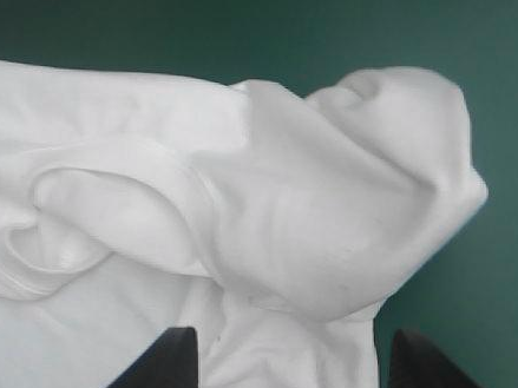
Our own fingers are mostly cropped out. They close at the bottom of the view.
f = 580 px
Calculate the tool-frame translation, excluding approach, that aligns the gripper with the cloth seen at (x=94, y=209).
left 10.3 cm / down 3.3 cm
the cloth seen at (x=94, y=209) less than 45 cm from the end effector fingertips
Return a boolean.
true
